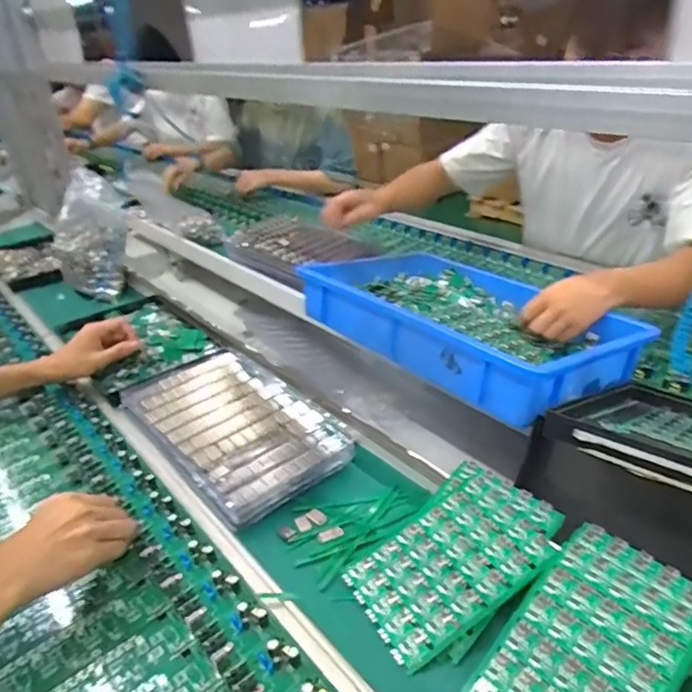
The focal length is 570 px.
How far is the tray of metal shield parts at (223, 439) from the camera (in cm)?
70.9
